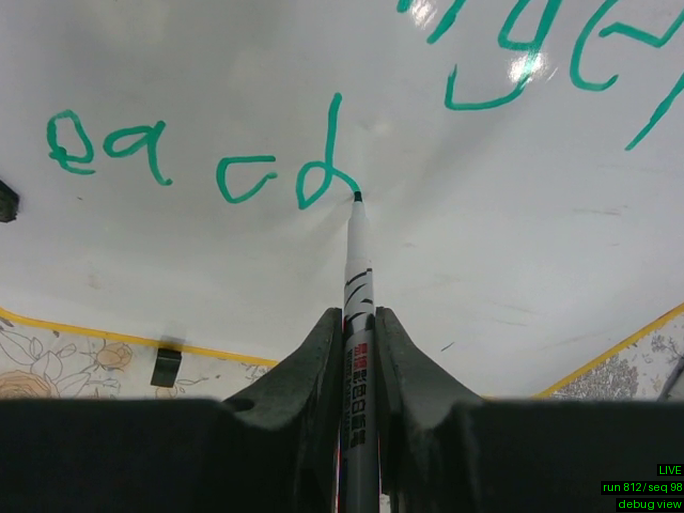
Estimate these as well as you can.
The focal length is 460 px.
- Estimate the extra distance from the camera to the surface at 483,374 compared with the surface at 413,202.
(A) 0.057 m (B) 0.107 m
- B
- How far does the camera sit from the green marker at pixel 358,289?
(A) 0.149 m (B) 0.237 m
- A
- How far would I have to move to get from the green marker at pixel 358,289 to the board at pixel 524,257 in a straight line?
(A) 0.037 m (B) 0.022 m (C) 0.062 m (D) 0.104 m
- D
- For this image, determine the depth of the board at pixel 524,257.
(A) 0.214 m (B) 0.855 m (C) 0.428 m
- A
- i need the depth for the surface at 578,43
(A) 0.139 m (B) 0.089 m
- A
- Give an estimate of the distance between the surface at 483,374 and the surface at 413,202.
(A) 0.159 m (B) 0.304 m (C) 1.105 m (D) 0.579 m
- A
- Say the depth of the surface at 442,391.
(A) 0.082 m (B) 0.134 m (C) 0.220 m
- A
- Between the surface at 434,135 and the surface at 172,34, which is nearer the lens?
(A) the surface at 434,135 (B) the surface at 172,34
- B
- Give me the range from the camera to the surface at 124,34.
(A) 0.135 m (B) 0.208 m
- A
